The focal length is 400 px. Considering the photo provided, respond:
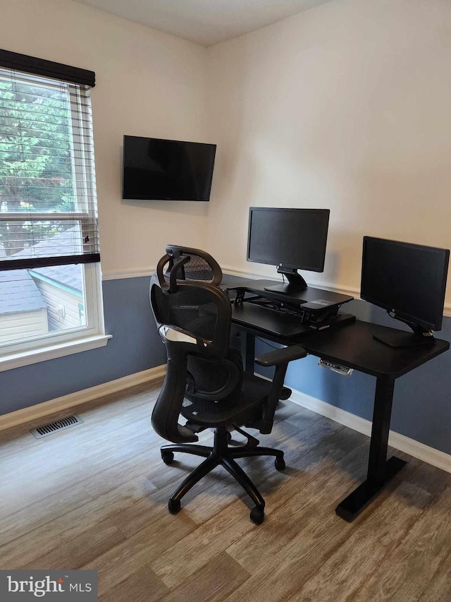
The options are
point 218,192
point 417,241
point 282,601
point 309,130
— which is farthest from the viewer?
point 218,192

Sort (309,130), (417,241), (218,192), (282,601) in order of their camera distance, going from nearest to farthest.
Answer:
(282,601) < (417,241) < (309,130) < (218,192)

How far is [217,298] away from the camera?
1444mm

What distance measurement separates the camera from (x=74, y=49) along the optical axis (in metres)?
2.45

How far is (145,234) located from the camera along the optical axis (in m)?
3.03

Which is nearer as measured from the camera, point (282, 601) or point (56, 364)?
point (282, 601)

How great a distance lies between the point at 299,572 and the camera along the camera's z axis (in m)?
1.57

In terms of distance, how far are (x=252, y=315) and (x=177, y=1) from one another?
1902 millimetres

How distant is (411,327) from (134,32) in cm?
255

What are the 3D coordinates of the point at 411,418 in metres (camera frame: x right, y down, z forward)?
(1.06, 0.67, 2.30)

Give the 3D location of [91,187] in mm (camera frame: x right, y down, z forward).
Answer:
(-894, -759, 2697)

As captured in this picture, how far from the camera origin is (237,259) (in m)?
3.17

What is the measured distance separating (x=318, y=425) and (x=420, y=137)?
1779mm

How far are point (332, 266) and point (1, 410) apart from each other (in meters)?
2.26

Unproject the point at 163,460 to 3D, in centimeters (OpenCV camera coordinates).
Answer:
(-34, 87, 221)

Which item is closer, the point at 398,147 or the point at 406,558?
the point at 406,558

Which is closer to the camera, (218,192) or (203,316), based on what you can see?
(203,316)

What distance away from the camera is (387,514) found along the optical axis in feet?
6.15

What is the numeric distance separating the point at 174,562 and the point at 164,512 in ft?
0.90

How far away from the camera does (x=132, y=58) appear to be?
271 cm

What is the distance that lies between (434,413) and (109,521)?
1748mm

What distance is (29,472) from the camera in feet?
6.94

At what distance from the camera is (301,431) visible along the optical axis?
254cm
